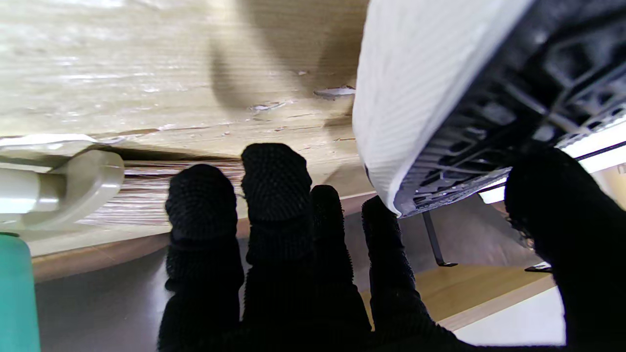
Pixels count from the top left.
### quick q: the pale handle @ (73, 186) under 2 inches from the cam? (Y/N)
N

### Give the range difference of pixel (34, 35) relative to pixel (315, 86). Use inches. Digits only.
-2.0

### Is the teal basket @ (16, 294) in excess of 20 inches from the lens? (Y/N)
N

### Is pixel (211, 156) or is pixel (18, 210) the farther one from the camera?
pixel (211, 156)

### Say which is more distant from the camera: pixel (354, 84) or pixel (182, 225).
pixel (354, 84)

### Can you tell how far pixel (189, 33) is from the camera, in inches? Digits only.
2.8

